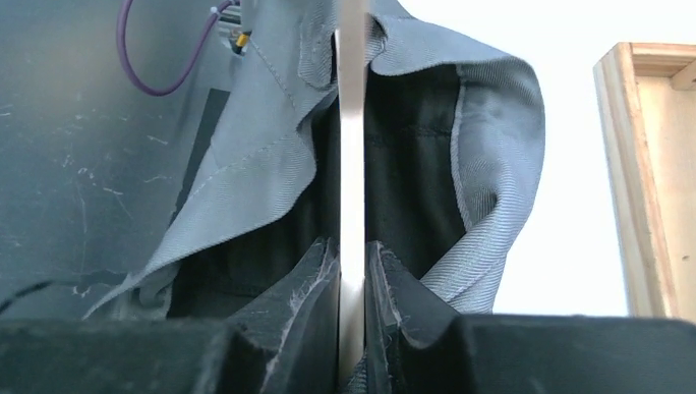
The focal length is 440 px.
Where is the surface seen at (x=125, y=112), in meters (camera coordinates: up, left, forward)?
(0.096, 0.252, 0.502)

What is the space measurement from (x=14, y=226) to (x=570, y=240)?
1.959 feet

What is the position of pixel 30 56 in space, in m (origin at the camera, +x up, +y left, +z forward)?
(0.164, 0.372, 0.517)

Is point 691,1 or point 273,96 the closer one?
point 273,96

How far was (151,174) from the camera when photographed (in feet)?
1.590

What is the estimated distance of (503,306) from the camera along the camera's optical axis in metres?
0.457

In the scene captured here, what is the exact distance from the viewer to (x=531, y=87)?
7.09 inches

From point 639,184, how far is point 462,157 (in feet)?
1.273

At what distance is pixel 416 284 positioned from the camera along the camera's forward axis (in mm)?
99

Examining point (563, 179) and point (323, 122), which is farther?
point (563, 179)

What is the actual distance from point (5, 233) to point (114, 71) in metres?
0.210

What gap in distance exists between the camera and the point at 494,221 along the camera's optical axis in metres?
0.140

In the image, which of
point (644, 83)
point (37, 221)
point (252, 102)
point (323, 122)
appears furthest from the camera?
point (644, 83)

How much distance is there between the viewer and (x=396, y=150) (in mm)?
180

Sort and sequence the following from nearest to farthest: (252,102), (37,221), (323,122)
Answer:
(323,122) < (252,102) < (37,221)

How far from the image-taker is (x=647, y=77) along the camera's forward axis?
1.720 ft

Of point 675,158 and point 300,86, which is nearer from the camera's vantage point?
point 300,86

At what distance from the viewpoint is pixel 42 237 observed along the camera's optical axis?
0.466 m

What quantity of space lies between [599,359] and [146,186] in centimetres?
50.9

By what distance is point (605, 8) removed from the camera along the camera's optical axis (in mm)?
555

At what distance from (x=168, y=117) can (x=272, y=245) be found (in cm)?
37.6

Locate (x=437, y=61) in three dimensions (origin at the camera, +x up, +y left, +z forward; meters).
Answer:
(0.054, -0.035, 0.173)
